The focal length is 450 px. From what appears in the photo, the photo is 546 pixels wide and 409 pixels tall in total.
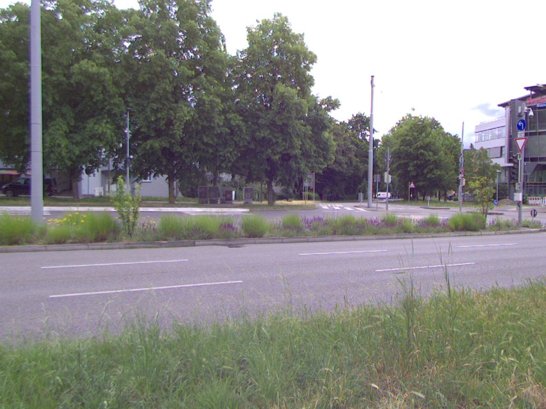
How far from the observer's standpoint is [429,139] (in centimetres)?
5955

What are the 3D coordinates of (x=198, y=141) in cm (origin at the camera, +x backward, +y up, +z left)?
(-3102, 413, 505)

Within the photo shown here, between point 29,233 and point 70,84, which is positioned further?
point 70,84

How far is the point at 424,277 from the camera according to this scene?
819cm

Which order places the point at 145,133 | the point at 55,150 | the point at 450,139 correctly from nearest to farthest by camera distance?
the point at 55,150 < the point at 145,133 < the point at 450,139

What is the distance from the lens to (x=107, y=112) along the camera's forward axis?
30.2 metres

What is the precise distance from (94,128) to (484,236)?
23.0m

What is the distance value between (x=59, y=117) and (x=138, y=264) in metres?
22.8

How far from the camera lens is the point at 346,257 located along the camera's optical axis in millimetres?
10818

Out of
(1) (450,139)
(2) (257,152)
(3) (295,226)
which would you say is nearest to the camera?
(3) (295,226)

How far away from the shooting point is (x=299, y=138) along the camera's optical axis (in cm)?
3348

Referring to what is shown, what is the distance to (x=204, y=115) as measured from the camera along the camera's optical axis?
31364 millimetres

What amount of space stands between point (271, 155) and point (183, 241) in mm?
19346

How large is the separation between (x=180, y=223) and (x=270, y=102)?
1820 cm

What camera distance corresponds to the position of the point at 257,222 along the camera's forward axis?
15.3 meters

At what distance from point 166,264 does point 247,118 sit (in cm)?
2467

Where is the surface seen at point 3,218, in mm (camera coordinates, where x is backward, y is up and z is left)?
(-12326, -354, 7156)

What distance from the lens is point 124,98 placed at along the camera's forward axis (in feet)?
104

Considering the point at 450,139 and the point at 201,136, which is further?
the point at 450,139

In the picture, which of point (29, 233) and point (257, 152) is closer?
point (29, 233)

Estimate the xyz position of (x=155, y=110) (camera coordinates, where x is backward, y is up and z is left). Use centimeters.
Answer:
(-3042, 604, 783)

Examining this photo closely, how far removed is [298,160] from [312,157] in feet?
14.7

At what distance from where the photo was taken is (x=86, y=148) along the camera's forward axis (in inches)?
1164
